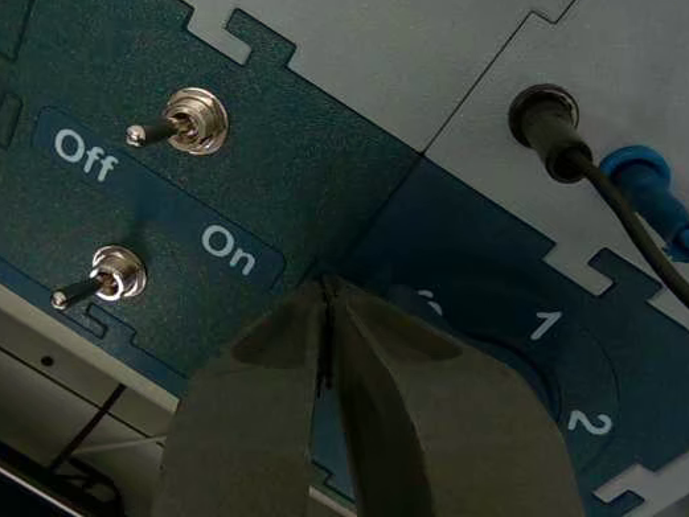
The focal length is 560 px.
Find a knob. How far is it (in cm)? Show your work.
Pixel: (193, 123)
Opposite edges: (175, 148), (183, 90)
Size in pixels = √((183 - 175)² + (148 - 90)²) = 59 px
Real size ≈ 1.4 cm
Depth = focal length · real size / size in pixels = 560 · 1.4 / 59 = 13.3 cm
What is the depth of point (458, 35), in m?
0.117
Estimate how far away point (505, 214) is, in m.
0.129
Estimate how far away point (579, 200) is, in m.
0.124
